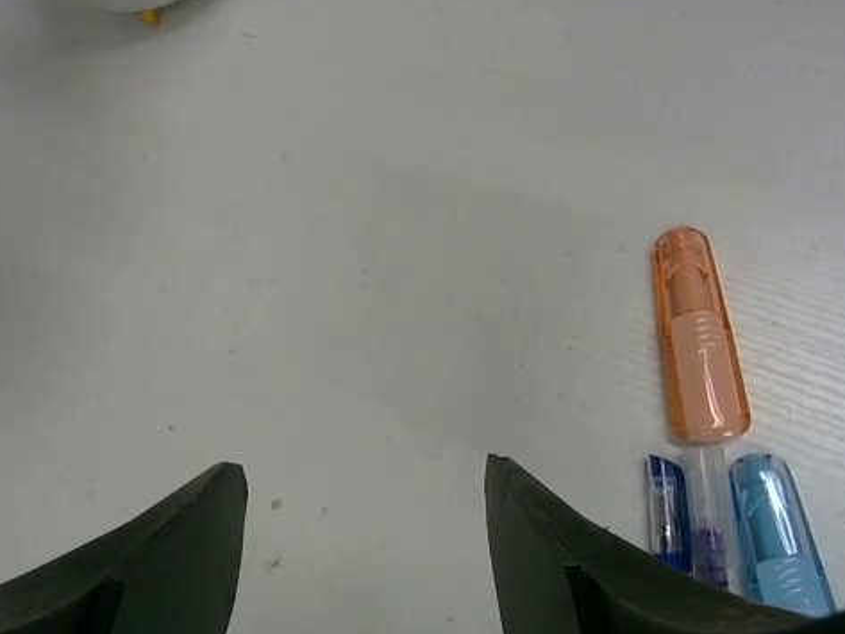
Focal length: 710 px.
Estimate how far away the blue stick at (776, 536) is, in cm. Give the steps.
Real size ≈ 2.3 cm
Edges: (741, 547), (808, 528)
Size in pixels = √((808 - 741)² + (547 - 528)²) = 70 px
Depth = focal length × real size / size in pixels = 710 × 2.3 / 70 = 23.3 cm
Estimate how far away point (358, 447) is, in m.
0.312
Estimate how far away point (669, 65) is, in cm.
30.0
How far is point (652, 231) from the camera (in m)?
0.288
